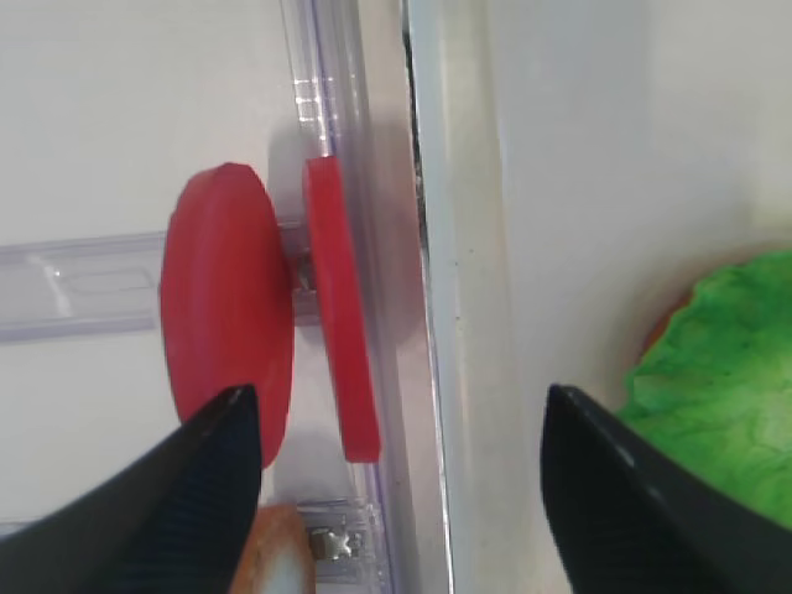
The tomato slices at [229, 335] lies roughly 4.4 cm from the fingertips.
